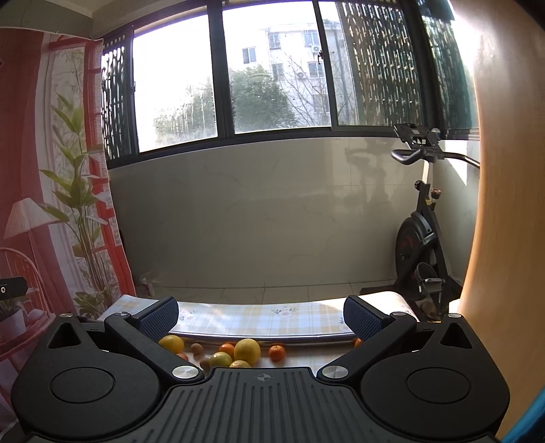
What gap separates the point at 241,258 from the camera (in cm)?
173.5

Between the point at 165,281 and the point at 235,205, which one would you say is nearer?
the point at 235,205

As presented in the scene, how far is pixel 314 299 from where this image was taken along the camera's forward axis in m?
1.628

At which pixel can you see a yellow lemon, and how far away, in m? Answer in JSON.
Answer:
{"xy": [246, 349], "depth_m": 0.485}

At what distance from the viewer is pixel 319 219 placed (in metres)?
1.590

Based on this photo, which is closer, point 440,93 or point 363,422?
point 363,422

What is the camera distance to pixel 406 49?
128.2cm

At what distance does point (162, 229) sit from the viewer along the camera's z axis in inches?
68.99

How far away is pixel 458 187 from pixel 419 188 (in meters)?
0.276

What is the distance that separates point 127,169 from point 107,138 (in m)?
0.460

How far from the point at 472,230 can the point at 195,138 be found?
184.1 cm

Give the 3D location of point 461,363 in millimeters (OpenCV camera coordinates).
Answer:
(57, 36, 49)

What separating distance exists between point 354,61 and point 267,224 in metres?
1.353

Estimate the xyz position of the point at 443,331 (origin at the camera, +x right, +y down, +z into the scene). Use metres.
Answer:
(0.062, 0.032, 0.065)

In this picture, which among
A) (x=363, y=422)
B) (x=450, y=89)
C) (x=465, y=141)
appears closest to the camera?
(x=363, y=422)

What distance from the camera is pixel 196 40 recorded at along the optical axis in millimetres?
1422

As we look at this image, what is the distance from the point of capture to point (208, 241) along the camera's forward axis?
68.20 inches

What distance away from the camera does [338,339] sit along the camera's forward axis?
512 mm

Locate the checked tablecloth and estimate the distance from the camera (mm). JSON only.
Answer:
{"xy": [259, 320], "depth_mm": 660}
